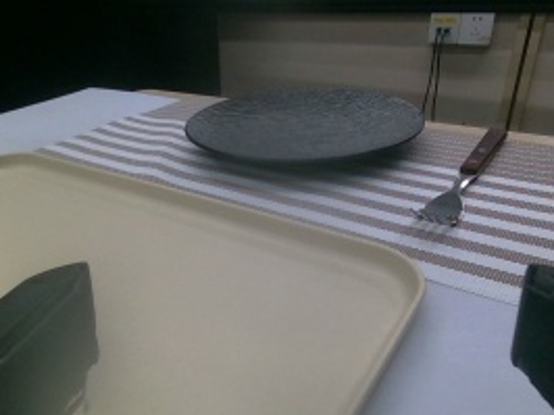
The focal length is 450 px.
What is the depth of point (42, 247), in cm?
27.1
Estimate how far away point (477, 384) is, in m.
0.169
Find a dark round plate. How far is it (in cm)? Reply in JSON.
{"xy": [305, 126], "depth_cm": 42.6}
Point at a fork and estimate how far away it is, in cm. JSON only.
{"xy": [459, 186], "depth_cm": 30.6}
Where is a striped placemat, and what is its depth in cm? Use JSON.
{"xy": [538, 169], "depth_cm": 33.5}
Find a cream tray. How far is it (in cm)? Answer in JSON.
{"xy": [363, 259], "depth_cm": 23.3}
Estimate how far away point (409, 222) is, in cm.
27.8
